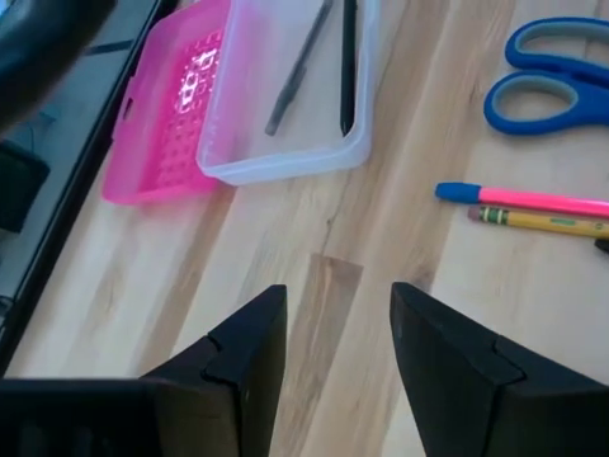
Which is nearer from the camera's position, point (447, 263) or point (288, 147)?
point (447, 263)

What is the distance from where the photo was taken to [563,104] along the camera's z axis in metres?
0.223

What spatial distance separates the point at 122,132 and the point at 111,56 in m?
2.711

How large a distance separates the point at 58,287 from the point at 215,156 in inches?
9.75

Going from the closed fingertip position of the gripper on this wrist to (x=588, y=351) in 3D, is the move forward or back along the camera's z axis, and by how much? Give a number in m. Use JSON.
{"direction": "forward", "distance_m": 0.072}

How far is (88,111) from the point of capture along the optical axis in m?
2.570

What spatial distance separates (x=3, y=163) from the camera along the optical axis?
93.87 inches

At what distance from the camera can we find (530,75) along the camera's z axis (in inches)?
8.96

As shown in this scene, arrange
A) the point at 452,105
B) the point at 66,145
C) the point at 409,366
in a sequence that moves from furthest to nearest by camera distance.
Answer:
1. the point at 66,145
2. the point at 452,105
3. the point at 409,366

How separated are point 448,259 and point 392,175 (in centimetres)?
6.7

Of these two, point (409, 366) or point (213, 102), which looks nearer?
point (409, 366)

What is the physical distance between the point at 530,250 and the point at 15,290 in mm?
490

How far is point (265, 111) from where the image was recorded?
34.3 cm

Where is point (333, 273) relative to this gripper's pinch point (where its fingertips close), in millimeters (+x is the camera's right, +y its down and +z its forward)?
(8, 9, 154)

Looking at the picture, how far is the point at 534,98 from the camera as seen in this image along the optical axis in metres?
0.232

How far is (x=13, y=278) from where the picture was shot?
2330 mm

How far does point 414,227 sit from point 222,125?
17.9 cm

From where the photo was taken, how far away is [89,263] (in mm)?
414

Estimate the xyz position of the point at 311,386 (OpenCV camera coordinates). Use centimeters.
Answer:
(0.4, 9.4, 24.4)

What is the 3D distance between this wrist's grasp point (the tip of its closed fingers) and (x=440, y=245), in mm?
141

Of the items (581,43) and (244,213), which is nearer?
(581,43)

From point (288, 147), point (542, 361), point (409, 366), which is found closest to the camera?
point (542, 361)

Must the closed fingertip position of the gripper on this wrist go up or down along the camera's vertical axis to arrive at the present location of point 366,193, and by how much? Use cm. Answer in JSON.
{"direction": "up", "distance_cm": 4.3}

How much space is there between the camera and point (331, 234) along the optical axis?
0.899 ft

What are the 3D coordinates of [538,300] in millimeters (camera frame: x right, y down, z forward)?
(114, 35, 199)

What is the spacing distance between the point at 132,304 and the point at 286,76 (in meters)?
0.236

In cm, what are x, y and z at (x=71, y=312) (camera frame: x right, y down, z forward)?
(-22.9, 8.3, 40.0)
